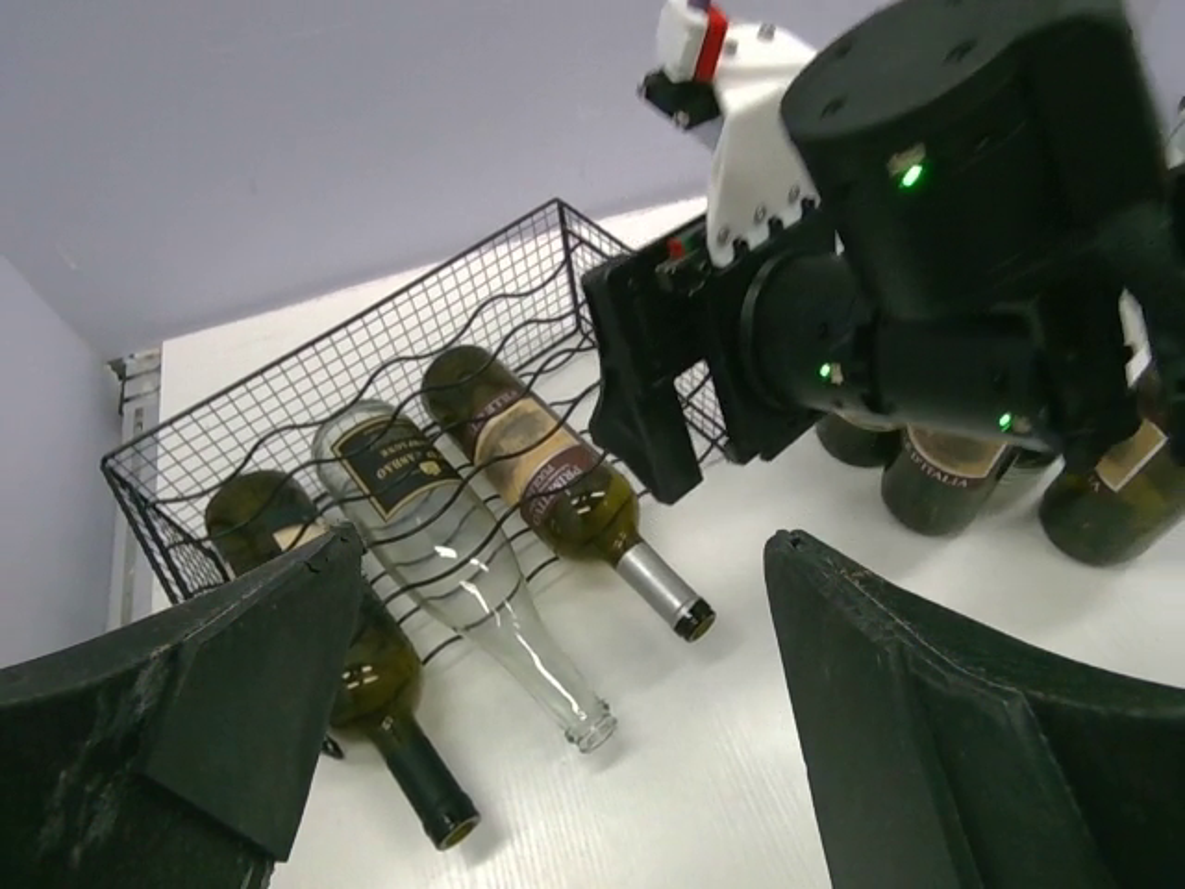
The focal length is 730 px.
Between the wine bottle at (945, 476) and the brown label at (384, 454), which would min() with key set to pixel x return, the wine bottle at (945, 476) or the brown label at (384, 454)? the brown label
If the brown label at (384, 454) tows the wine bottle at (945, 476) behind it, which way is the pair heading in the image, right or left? left
